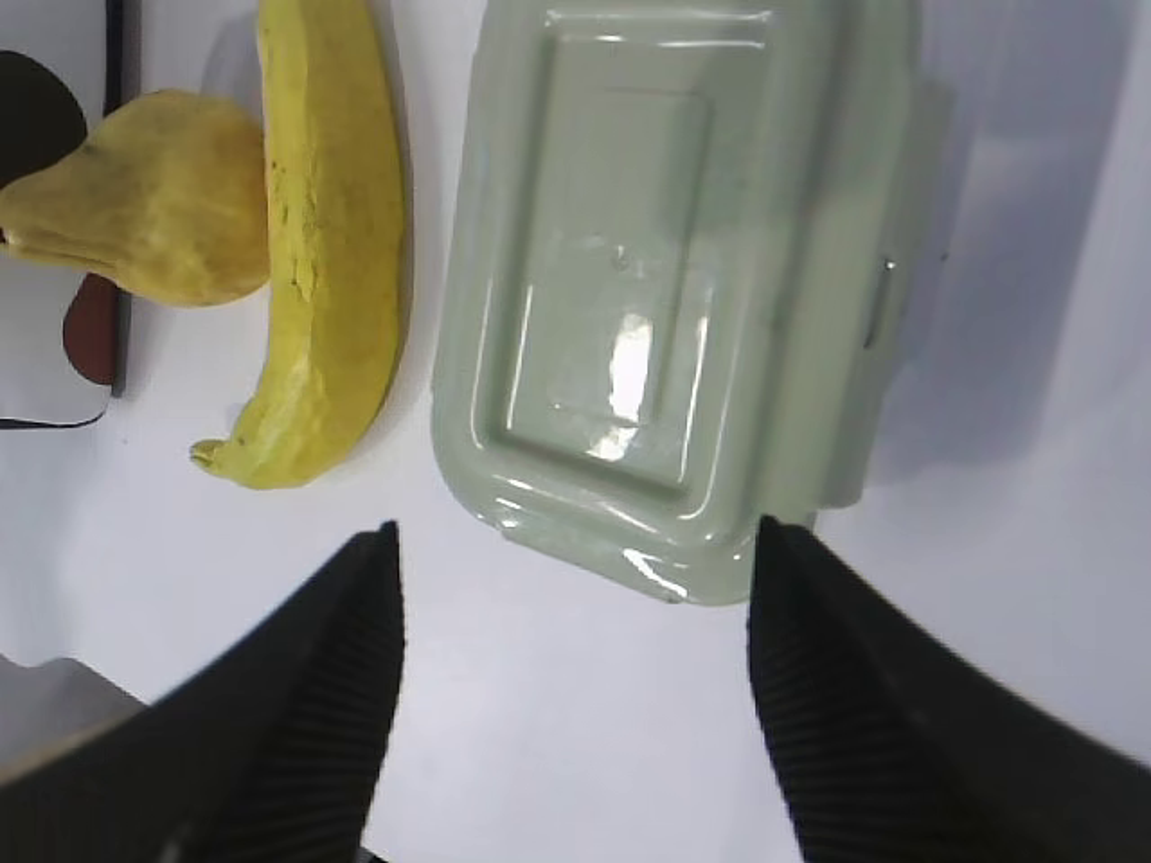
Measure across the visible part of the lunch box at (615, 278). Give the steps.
Physical size ≈ 11.6 cm
Edges: (450, 258), (919, 317)
Size in pixels = sqrt((919 - 450)^2 + (317 - 258)^2) = 473 px
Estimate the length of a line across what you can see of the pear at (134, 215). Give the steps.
Physical size ≈ 6.4 cm
Edges: (134, 99), (134, 293)
Size in pixels = 293 - 99 = 194 px
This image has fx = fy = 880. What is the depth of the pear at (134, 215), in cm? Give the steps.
Distance = focal length * physical size / size in pixels = 880 * 6.4 / 194 = 29.0 cm
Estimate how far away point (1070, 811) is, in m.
0.06
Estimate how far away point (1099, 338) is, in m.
0.20
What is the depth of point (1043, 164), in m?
0.20
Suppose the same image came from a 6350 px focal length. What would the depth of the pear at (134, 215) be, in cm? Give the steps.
Distance = focal length * physical size / size in pixels = 6350 * 6.4 / 194 = 209.5 cm
